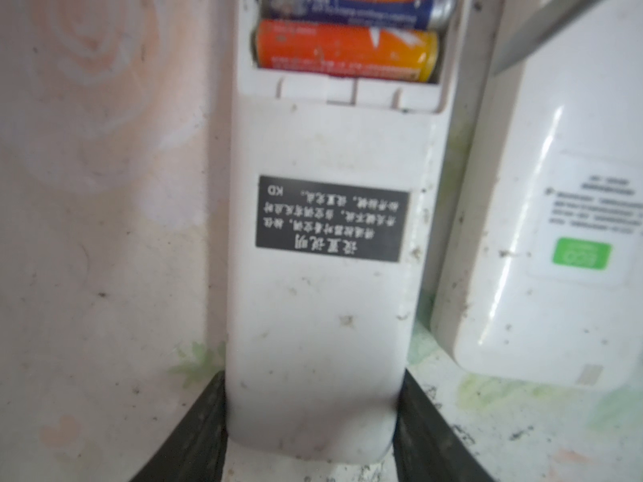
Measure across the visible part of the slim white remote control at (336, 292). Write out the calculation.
Real span ≈ 9.8 cm
Edges: (327, 460), (349, 78)
Apparent span = √((349 - 327)² + (460 - 78)²) = 383 px
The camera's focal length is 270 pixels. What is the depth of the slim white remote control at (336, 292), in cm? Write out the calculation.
Depth = focal length · real span / apparent span = 270 · 9.8 / 383 = 6.9 cm
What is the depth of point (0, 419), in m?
0.100
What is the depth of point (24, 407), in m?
0.099
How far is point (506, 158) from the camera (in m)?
0.067
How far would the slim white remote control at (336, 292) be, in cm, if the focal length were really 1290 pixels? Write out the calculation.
Depth = focal length · real span / apparent span = 1290 · 9.8 / 383 = 33.0 cm
